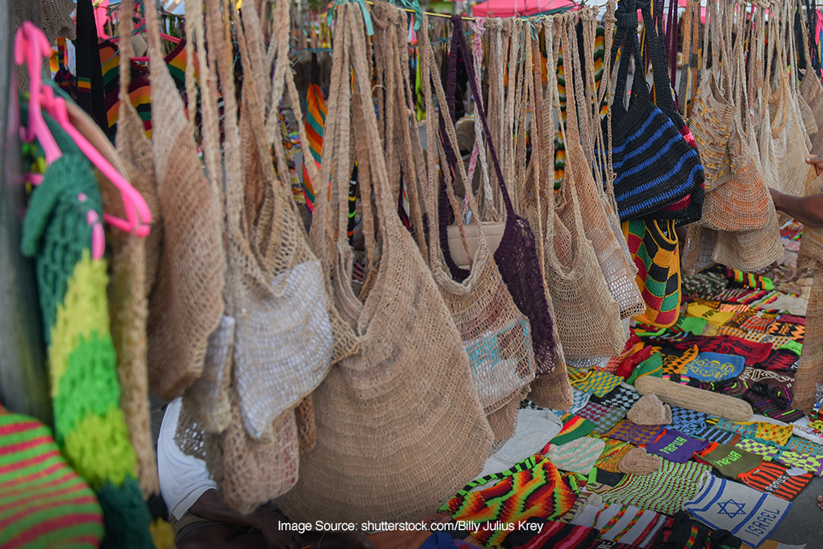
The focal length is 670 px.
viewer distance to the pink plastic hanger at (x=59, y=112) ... 81.1 cm
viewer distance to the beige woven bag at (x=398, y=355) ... 111.9 cm
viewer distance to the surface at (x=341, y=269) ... 114.2 cm
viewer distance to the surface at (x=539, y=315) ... 130.9 cm
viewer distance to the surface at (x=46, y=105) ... 81.2 cm
